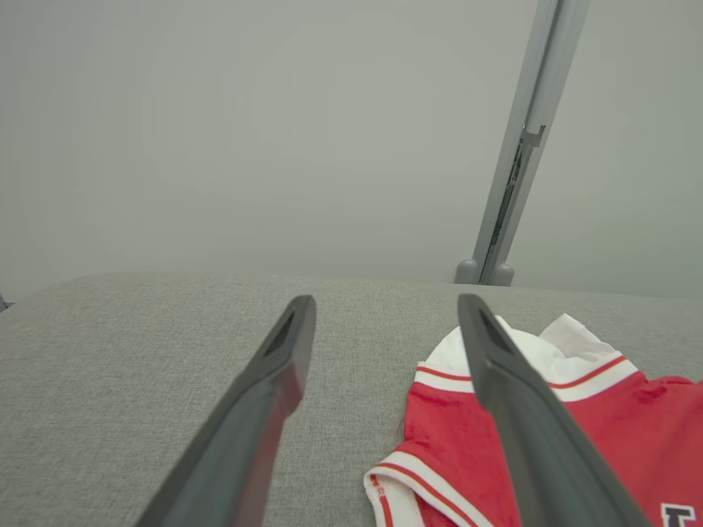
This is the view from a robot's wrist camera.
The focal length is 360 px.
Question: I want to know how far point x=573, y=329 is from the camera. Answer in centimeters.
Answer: 23.5 cm

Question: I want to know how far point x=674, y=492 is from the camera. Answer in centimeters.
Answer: 16.7 cm

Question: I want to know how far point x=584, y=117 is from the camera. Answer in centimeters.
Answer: 56.1 cm

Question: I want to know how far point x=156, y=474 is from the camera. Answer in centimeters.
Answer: 19.0 cm

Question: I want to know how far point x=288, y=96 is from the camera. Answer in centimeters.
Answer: 58.7 cm

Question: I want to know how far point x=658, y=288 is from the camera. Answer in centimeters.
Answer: 69.7 cm

